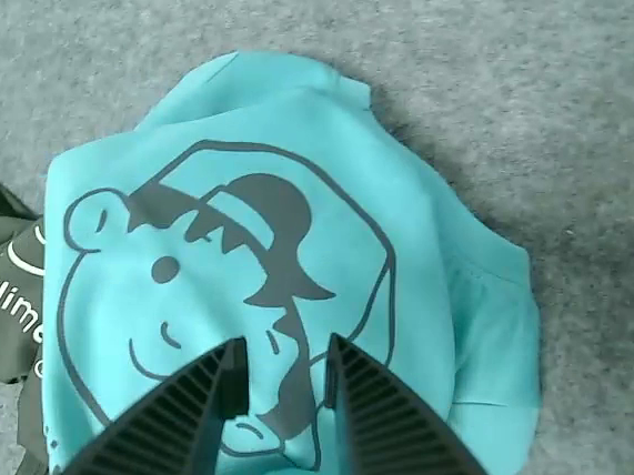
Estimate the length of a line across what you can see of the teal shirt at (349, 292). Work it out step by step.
Real size: about 20.1 cm
Endpoints: (44, 292), (531, 292)
Apparent size = 531 - 44 = 487 px
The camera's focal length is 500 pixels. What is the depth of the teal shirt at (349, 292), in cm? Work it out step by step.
Distance from the camera = focal length * real size / apparent size = 500 * 20.1 / 487 = 20.6 cm
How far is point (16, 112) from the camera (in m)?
0.359
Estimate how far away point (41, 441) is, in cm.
28.8
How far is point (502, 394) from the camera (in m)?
0.223
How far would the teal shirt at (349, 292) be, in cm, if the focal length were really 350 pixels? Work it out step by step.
Distance from the camera = focal length * real size / apparent size = 350 * 20.1 / 487 = 14.4 cm
